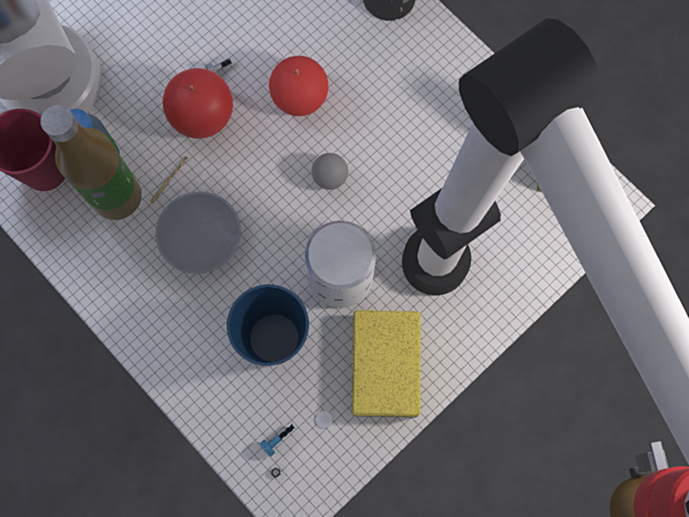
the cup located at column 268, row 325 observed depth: 1034 mm
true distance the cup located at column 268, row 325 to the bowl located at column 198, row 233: 136 mm
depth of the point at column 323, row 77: 1055 mm
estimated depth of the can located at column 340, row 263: 943 mm
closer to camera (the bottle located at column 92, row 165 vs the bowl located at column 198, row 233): the bottle
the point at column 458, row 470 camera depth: 1758 mm
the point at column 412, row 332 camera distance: 1003 mm
